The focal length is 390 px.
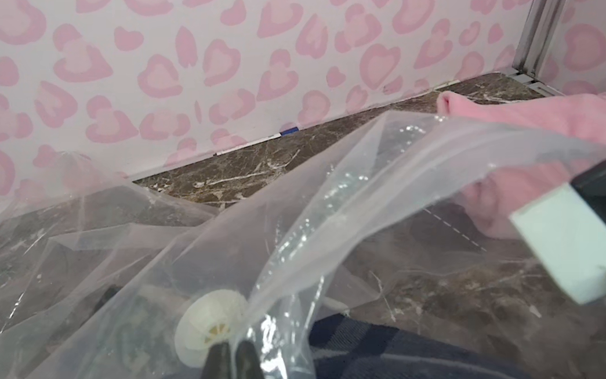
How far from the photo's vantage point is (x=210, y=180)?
54.3 cm

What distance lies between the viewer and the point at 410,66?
683 mm

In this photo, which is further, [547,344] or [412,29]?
[412,29]

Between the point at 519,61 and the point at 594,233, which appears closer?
the point at 594,233

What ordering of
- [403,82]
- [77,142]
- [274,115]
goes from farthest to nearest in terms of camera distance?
1. [403,82]
2. [274,115]
3. [77,142]

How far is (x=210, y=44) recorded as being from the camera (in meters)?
0.509

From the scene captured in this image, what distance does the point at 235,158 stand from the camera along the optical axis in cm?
57.5

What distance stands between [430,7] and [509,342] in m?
0.453

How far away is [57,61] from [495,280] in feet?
1.802

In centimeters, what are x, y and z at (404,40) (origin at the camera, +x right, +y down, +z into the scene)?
(15.8, -22.8, 64.6)

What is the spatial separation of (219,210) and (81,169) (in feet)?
0.734

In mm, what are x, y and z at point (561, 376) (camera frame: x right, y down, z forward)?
(207, 141, 386)

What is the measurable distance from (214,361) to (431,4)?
65.5 centimetres

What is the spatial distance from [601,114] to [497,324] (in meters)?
0.299

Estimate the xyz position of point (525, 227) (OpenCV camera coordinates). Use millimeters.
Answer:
(69, 10, 143)

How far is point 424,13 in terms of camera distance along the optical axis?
63.0cm

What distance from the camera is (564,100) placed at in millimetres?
569

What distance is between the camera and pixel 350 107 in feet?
2.229

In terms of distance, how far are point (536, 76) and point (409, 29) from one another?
293 mm

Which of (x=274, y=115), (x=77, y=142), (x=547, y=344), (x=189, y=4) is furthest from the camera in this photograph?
(x=274, y=115)

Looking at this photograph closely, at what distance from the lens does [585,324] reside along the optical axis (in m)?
0.419

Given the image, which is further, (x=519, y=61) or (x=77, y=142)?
(x=519, y=61)

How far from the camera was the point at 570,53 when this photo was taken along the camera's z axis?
2.381ft
